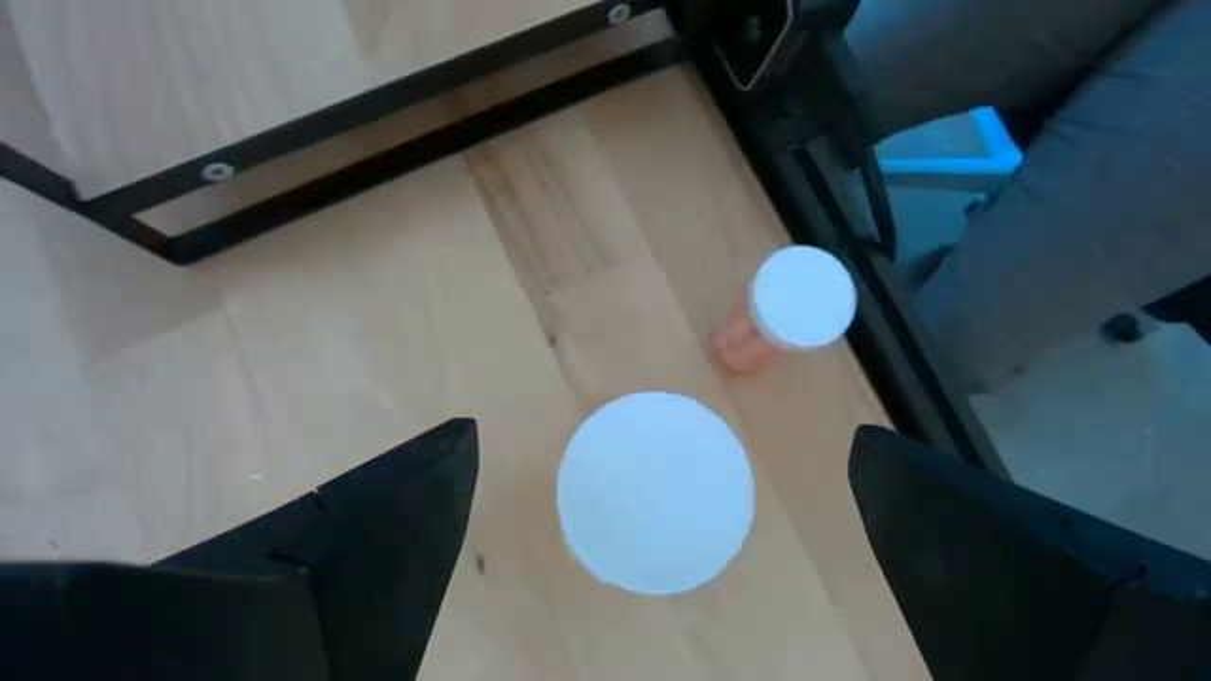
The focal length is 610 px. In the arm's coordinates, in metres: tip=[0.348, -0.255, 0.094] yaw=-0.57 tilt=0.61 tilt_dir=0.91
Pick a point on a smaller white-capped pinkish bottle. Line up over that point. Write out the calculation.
Smaller white-capped pinkish bottle: pixel (786, 311)
Going straight down, the gripper lands at: (649, 464)
Gap right in the picture ~ 0.035 m
Gap up in the picture ~ 0.038 m
Picture right, in the arm's axes = (cos(yaw), sin(yaw)) = (cos(-0.57), sin(-0.57)) = (0.842, -0.540)
Picture up, in the arm's axes = (-sin(yaw), cos(yaw)) = (0.540, 0.842)
Move = gap right * picture right + gap up * picture up = 0.035 * (0.842, -0.540) + 0.038 * (0.540, 0.842) = (0.050, 0.013) m
New position = tip + move = (0.348, -0.255) + (0.050, 0.013) = (0.398, -0.242) m
Distance to move = sqrt(0.050**2 + 0.013**2) = 0.052 m
Lined up to begin with (within 0.02 m)? 0.052 >= 0.02, so no
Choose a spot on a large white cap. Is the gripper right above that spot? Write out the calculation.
Large white cap: pixel (655, 490)
Going straight down, the gripper lands at: (649, 464)
Gap right in the picture ~ 0.001 m
Gap up in the picture ~ -0.005 m
Picture right, in the arm's axes = (cos(yaw), sin(yaw)) = (cos(-0.57), sin(-0.57)) = (0.842, -0.540)
Picture up, in the arm's axes = (-sin(yaw), cos(yaw)) = (0.540, 0.842)
Move = gap right * picture right + gap up * picture up = 0.001 * (0.842, -0.540) + (-0.005) * (0.540, 0.842) = (-0.002, -0.005) m
New position = tip + move = (0.348, -0.255) + (-0.002, -0.005) = (0.346, -0.260) m
Distance to move = sqrt((-0.002)**2 + (-0.005)**2) = 0.005 m
Lined up (within 0.02 m)? 0.005 < 0.02, so yes
